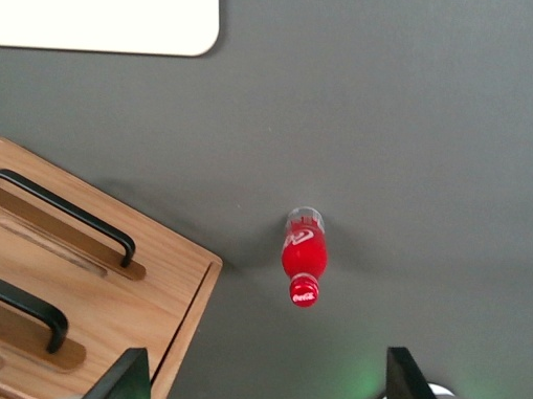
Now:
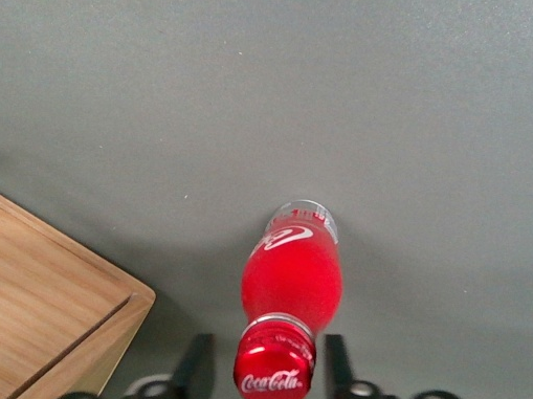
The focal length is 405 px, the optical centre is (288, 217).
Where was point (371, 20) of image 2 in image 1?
[342, 112]
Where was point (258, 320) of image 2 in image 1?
[296, 276]
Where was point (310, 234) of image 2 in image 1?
[312, 234]
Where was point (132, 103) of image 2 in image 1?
[207, 155]
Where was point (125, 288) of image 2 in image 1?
[207, 257]
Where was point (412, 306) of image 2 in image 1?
[365, 262]
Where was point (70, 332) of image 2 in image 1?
[194, 282]
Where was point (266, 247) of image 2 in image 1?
[293, 243]
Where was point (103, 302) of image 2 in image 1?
[200, 265]
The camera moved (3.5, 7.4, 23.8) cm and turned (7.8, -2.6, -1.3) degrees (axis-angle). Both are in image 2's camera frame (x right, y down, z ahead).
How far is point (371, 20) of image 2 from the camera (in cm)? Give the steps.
In image 1: (342, 112)
Lens distortion: small
With the camera's turn undone = (342, 112) rotated by (-7.8, 2.6, 1.3) degrees = (361, 170)
Parallax in y = 170 - 20 = 150 px
Pixels from centre = 170 - 217 = -47 px
Depth = (focal length · move down - pixels from centre · move ahead) / parallax = (405 · 7.4 - (-47) · 23.8) / 150 = (2997 - (-1118.6)) / 150 = 4115.6 / 150 = 27.4 cm
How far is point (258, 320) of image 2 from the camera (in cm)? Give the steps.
In image 1: (296, 276)
Lens distortion: small
With the camera's turn undone = (296, 276) rotated by (-7.8, 2.6, 1.3) degrees = (313, 334)
Parallax in x = 313 - 258 = 55 px
Pixels from centre = 313 - 288 = 25 px
Depth = (focal length · move right - pixels from centre · move ahead) / parallax = (405 · 3.5 - 25 · 23.8) / 55 = (1417.5 - 595) / 55 = 822.5 / 55 = 15.0 cm
